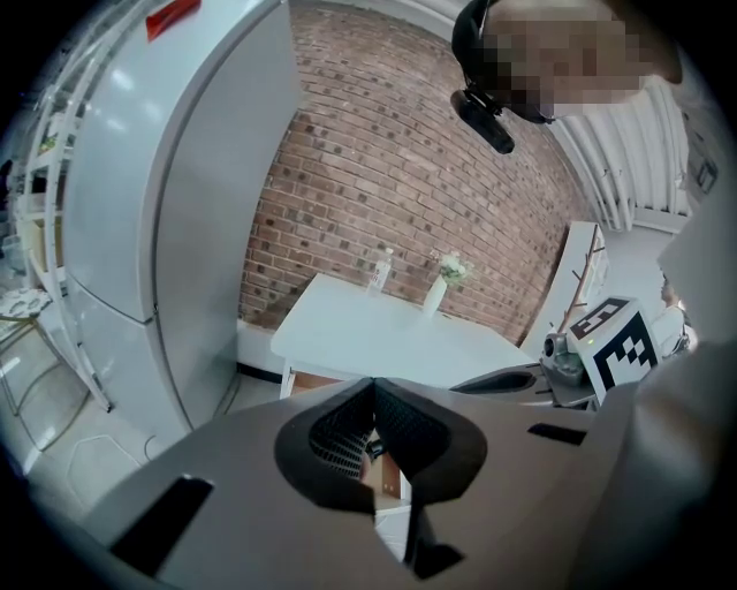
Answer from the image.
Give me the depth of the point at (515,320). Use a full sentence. The z-distance from the camera to the point at (515,320) is 1.20 meters.
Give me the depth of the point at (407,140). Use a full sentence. The z-distance from the camera to the point at (407,140) is 0.67 meters.
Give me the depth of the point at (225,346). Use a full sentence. The z-distance from the camera to the point at (225,346) is 0.64 meters.
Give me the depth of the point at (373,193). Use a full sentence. The z-distance from the camera to the point at (373,193) is 0.73 meters.
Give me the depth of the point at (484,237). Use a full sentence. The z-distance from the camera to the point at (484,237) is 0.90 meters.
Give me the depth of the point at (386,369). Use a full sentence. The z-distance from the camera to the point at (386,369) is 0.33 meters.
